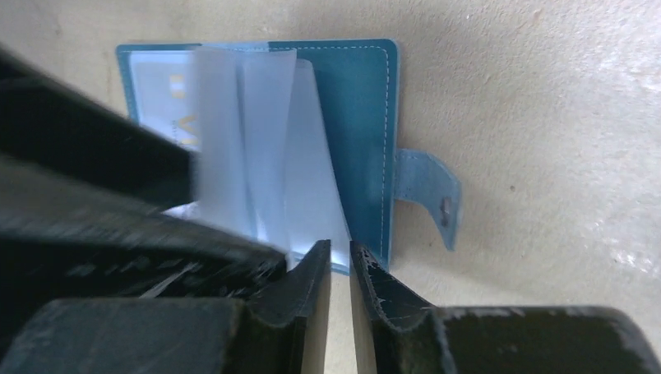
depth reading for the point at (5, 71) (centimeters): 9.7
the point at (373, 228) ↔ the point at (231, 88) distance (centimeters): 9.0
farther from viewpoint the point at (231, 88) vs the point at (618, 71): point at (231, 88)
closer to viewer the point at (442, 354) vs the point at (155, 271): point at (442, 354)
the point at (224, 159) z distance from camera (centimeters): 17.1
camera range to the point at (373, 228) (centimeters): 15.9
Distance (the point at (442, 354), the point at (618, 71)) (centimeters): 12.7
